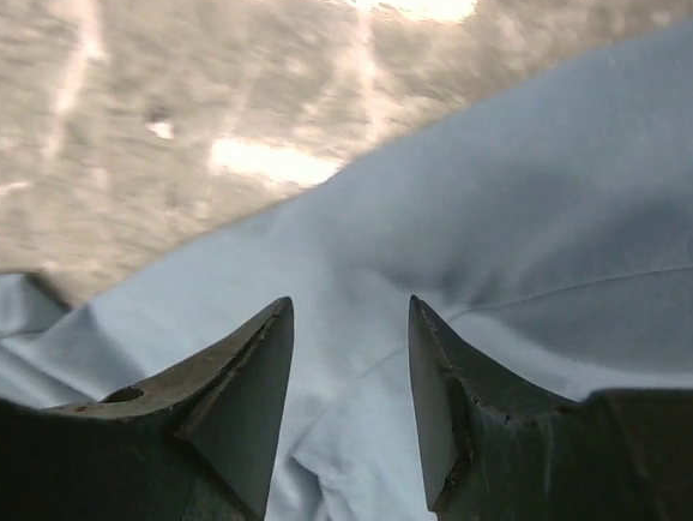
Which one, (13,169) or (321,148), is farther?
(13,169)

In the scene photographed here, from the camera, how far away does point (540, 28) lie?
0.405 ft

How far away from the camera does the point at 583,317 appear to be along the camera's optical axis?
0.153 m

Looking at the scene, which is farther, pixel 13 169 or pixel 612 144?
pixel 13 169

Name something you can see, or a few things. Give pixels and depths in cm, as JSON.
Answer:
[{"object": "shirt", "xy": [512, 241], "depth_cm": 15.2}]

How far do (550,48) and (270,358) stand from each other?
0.111 meters

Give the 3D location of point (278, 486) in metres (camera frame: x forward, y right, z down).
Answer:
(0.261, -0.037, 0.124)

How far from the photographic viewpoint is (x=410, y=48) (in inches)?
5.47

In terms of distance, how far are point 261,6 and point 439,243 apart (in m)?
0.097

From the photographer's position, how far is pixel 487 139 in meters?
0.142

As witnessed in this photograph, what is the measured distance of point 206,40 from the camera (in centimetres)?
16.3

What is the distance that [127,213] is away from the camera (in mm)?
215

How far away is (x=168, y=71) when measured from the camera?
17.4 centimetres

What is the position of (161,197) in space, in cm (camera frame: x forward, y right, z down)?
(20.3, -7.9, -2.7)

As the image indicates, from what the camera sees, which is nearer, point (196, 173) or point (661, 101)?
point (661, 101)

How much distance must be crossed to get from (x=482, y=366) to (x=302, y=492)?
20.4cm

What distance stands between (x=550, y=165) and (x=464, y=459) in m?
0.102

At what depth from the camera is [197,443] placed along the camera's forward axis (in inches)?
2.71
